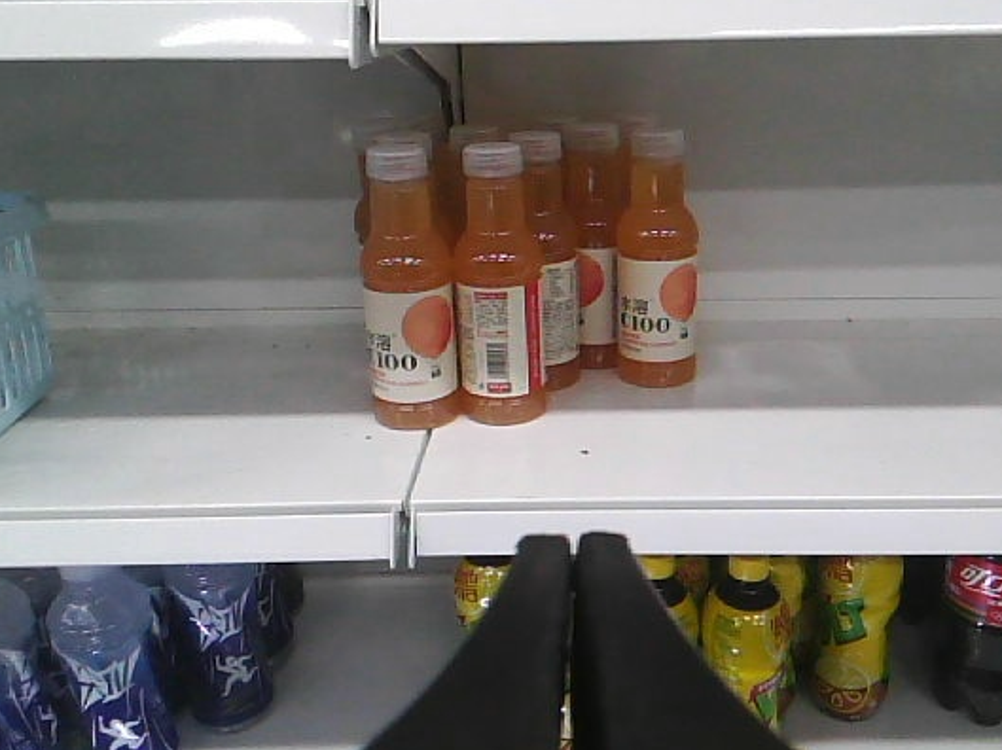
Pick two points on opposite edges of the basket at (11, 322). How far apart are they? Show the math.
Real span: about 17.1 cm
Edge pixels: (11, 194), (11, 425)
Span in pixels = 425 - 194 = 231 px
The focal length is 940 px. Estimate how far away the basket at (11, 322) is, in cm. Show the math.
Depth = focal length * real span / span in pixels = 940 * 17.1 / 231 = 69.6 cm
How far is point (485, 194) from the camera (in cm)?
63.4
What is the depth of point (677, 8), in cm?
45.8
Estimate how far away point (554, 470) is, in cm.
61.7
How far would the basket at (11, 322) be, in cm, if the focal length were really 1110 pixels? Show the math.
Depth = focal length * real span / span in pixels = 1110 * 17.1 / 231 = 82.2 cm
